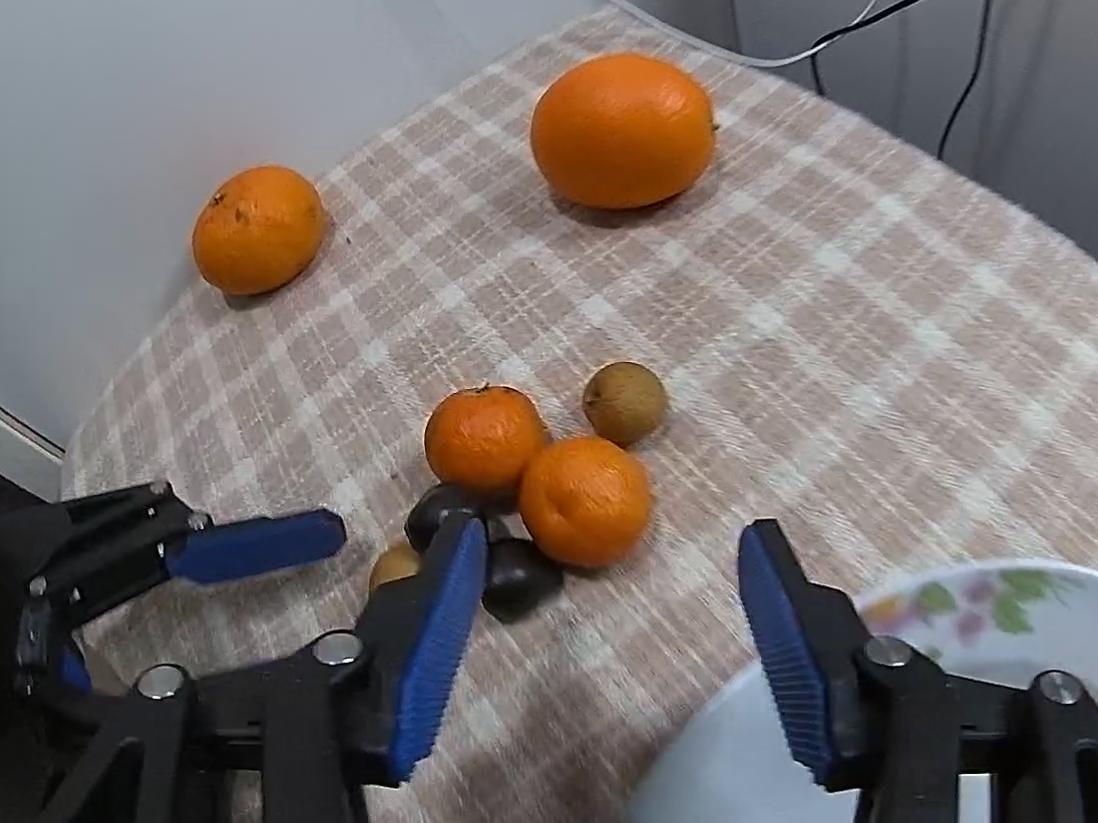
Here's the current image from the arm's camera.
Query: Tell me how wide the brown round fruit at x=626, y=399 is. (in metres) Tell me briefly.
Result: 0.026 m or so.
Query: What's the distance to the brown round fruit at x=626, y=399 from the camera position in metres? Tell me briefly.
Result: Close to 0.187 m.
